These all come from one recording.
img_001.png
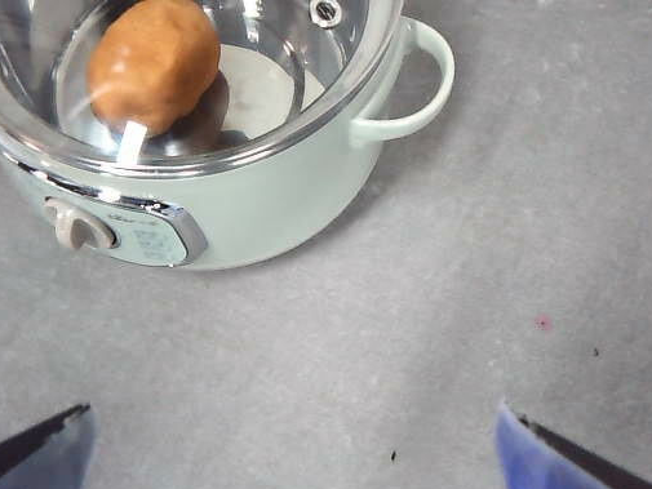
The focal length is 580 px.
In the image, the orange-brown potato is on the left.
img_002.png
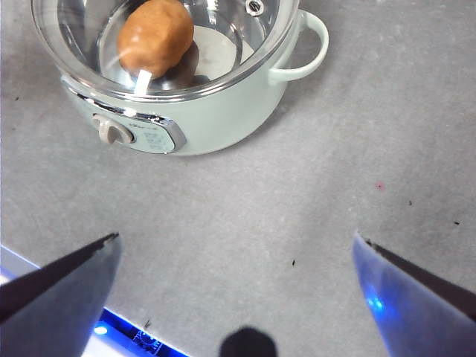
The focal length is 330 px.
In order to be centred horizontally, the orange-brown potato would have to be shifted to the right.
